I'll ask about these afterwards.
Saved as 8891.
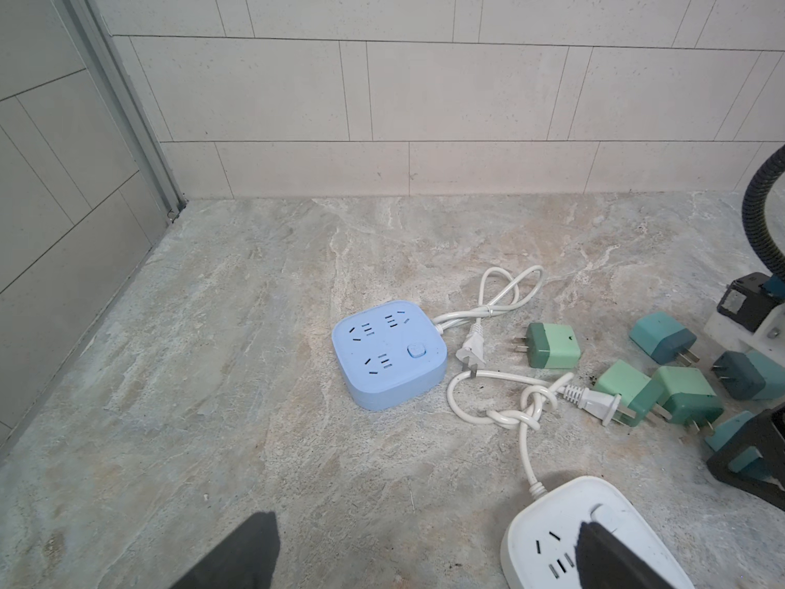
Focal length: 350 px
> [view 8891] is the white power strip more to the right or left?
Right
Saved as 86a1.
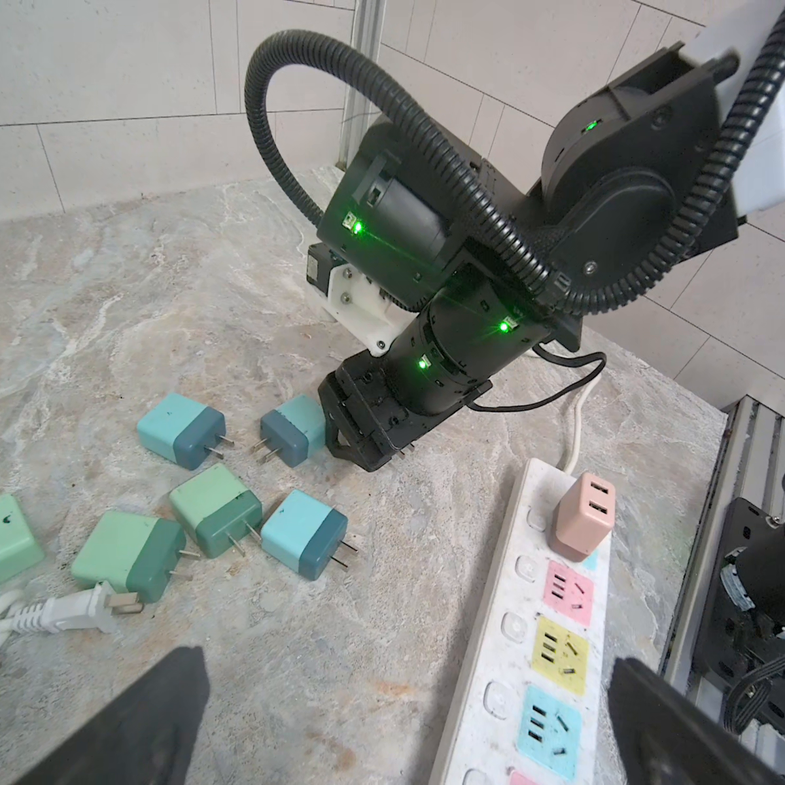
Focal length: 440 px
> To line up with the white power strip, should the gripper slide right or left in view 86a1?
Right
